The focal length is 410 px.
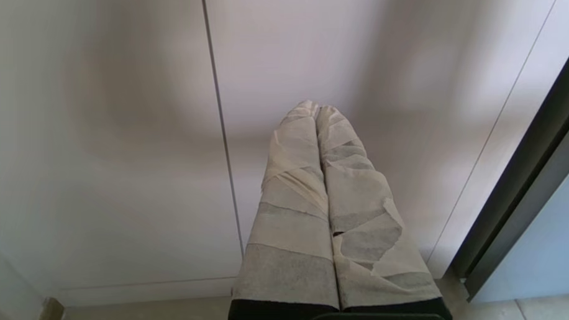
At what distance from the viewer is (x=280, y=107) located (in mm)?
587

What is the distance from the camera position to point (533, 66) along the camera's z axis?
0.585 metres

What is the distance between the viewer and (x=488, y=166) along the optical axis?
0.750 metres

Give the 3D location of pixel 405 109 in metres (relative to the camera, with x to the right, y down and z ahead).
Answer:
(0.186, -0.079, 0.620)

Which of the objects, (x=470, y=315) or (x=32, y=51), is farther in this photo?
(x=470, y=315)

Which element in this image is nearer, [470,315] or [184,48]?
[184,48]

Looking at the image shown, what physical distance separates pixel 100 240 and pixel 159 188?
196 millimetres

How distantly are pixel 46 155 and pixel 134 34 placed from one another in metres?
0.257

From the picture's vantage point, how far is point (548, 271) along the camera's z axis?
93.3cm

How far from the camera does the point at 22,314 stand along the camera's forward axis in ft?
2.678

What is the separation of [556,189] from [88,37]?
75.1 cm

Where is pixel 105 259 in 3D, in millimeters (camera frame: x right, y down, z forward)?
(-368, 203, 824)

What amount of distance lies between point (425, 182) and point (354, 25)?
1.251 feet

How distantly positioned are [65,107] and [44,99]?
27 millimetres

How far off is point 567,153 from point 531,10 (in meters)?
0.264

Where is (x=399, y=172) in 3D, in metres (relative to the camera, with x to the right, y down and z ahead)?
(0.207, 0.022, 0.733)

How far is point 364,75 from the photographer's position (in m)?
0.562

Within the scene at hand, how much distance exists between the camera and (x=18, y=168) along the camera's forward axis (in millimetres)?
602

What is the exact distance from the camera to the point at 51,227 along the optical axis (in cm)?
72.0

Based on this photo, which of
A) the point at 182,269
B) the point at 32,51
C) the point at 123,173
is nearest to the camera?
the point at 32,51

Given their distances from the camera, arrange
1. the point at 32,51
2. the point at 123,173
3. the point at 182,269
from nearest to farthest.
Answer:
1. the point at 32,51
2. the point at 123,173
3. the point at 182,269

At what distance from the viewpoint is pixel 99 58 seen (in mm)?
489
